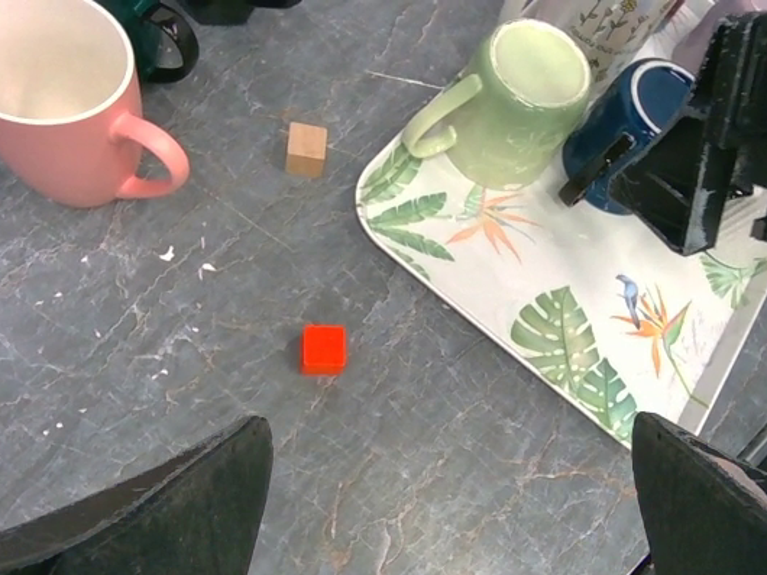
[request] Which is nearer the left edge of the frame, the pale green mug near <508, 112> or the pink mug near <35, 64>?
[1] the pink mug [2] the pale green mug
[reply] 1
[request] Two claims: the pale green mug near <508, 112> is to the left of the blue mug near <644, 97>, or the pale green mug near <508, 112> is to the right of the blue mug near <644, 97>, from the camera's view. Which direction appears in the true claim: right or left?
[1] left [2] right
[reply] 1
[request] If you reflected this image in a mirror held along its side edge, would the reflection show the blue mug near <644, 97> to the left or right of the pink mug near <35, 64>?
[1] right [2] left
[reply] 2
